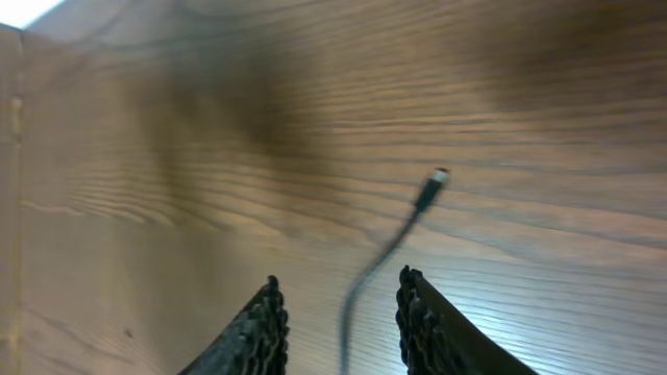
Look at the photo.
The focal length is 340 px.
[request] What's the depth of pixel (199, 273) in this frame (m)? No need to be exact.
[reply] Approximately 0.36 m.
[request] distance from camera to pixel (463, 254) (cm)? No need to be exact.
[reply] Maybe 22 cm.
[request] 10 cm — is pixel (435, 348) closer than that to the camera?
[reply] Yes.
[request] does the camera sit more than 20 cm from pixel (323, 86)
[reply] Yes.
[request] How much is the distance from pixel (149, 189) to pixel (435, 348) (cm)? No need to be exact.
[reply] It's about 42 cm.
